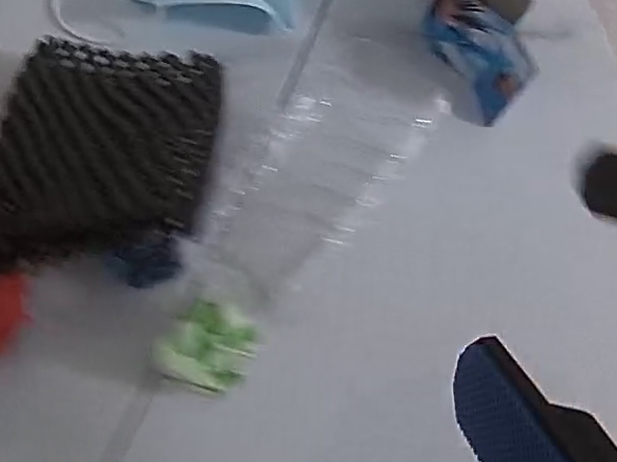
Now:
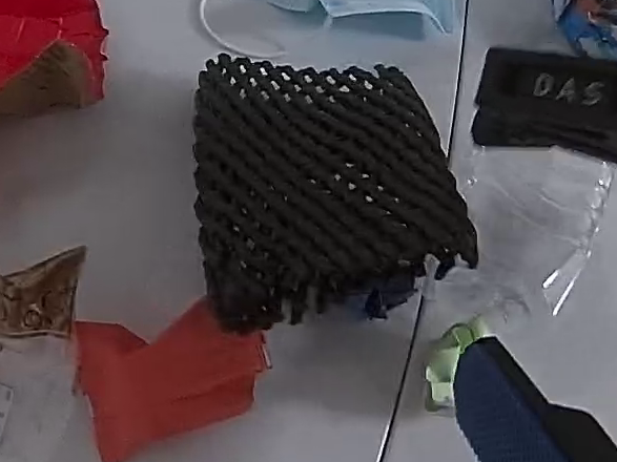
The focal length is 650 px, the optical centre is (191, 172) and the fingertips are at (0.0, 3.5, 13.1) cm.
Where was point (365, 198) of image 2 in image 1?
[111, 167]
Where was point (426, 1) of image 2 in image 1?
out of view
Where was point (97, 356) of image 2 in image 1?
out of view
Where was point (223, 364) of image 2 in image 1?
out of view
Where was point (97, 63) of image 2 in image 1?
out of view
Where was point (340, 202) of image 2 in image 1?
[88, 168]
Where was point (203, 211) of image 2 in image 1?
out of view
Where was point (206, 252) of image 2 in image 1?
out of view
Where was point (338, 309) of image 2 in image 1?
[79, 266]
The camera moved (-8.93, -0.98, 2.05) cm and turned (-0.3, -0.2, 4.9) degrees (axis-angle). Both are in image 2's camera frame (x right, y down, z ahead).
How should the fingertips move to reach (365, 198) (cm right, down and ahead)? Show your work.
In image 1: (111, 167)
Lens distortion: small
With the camera's turn undone = (111, 167) rotated by (0.3, 0.2, -4.9) degrees = (113, 170)
Disparity in x = 113 - 365 = -252 px
Pixels from centre = 113 - 191 = -78 px
Depth = (focal length * move right - pixels from centre * move ahead) / disparity = (650 * (-8.93) - (-78) * 2.05) / (-252) = (-5804.5 - (-159.9)) / (-252) = -5644.6 / (-252) = 22.4 cm
Right of the camera = (x - centre x) * depth / focal length = (365 - 191) * 22.4 / 650 = 6.0 cm
Down from the camera = (y - centre y) * depth / focal length = (198 - 172) * 22.4 / 650 = 0.9 cm
From the fingertips = (right, down, depth) - fingertips = (6.0, 0.9, 22.4) - (0.0, 3.5, 13.1) = (6.0, -2.6, 9.3) cm
Between the fingers? no
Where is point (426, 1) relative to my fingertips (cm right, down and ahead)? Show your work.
In image 1: out of view, so can't triangulate
Estimated depth ~ 30.7 cm
Right of the camera ~ 11.9 cm
Down from the camera ~ -8.7 cm
From the fingertips = (right, down, depth) - fingertips = (11.9, -8.7, 30.7) - (0.0, 3.5, 13.1) = (11.9, -12.2, 17.6) cm
Between the fingers? no
